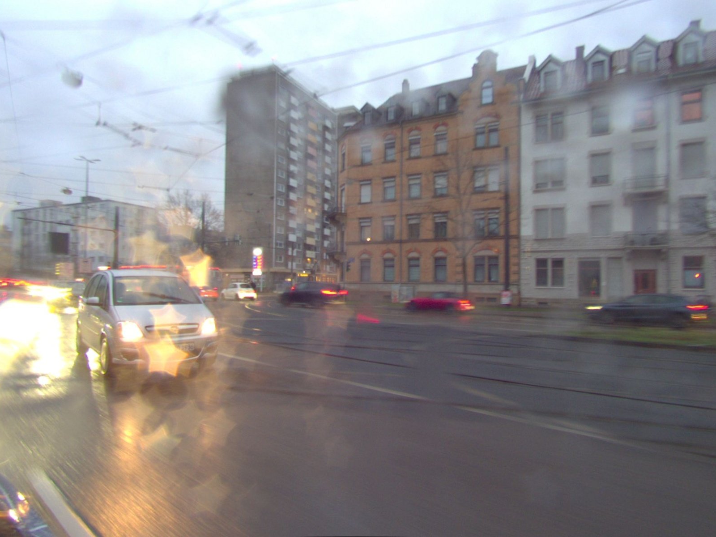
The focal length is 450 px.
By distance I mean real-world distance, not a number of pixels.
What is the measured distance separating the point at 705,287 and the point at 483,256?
13.9 meters

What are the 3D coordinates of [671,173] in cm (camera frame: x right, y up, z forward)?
(2037, 598, 2906)

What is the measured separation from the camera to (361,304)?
35798 millimetres

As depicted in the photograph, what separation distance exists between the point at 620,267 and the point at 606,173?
21.1ft

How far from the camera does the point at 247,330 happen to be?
14.1 meters

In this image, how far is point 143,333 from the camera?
7.17 meters

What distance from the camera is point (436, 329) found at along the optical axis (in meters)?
15.4

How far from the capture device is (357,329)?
49.0 ft

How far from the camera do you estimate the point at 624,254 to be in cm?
3019

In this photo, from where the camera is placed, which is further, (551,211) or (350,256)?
(350,256)

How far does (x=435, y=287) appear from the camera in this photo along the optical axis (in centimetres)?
3658

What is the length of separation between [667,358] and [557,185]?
1238 inches

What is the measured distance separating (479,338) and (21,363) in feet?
34.1

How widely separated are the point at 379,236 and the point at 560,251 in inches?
579

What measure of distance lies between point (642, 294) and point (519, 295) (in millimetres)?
7804

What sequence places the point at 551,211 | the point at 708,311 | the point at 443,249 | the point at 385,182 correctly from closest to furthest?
1. the point at 708,311
2. the point at 551,211
3. the point at 443,249
4. the point at 385,182

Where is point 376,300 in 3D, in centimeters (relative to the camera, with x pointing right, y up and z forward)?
(163, -273, 3917)

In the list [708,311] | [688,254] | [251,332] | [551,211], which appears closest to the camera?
[251,332]

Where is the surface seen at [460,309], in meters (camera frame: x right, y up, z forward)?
(5.46, -2.14, 23.86)

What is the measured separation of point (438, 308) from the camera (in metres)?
24.5

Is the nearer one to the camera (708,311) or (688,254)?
(708,311)

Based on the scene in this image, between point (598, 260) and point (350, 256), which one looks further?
point (350, 256)

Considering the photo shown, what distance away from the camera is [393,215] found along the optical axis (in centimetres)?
3878
